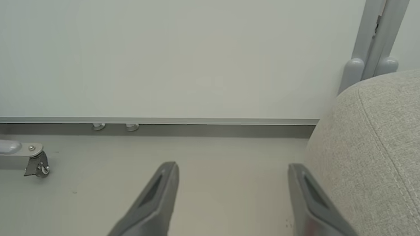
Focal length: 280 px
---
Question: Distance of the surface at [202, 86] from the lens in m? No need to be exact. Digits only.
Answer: 0.66

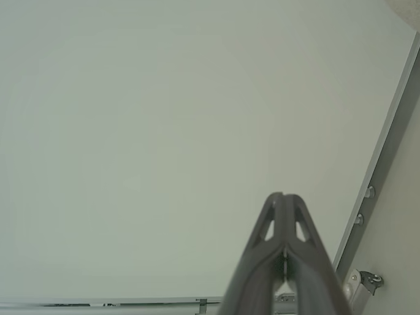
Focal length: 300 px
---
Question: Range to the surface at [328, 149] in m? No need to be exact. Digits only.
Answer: 0.72

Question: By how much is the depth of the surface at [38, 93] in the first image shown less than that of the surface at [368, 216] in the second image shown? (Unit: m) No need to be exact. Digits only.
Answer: 0.12

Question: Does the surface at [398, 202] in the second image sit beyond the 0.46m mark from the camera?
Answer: yes

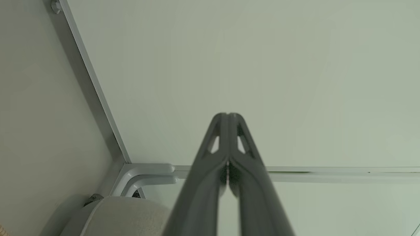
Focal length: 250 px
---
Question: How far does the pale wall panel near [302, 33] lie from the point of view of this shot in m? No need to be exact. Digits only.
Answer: 0.59

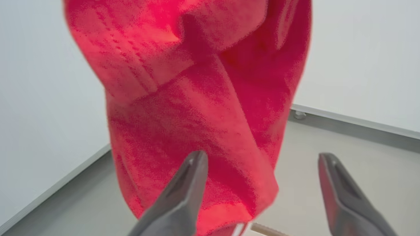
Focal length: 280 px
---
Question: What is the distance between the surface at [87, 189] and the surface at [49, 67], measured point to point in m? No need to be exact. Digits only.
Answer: 0.35

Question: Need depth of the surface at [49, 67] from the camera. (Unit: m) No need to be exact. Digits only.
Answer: 0.74

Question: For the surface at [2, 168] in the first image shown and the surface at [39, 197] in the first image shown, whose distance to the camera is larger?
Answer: surface at [2, 168] in the first image shown

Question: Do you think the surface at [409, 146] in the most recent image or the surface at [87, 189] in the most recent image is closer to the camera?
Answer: surface at [409, 146] in the most recent image

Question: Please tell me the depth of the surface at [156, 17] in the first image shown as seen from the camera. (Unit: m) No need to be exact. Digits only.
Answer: 0.58

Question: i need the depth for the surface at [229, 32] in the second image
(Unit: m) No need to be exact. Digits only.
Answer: 0.59

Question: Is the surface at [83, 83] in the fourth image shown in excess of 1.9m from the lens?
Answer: no

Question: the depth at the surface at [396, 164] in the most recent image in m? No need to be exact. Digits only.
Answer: 0.69

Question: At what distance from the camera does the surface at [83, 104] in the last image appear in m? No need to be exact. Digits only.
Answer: 0.82

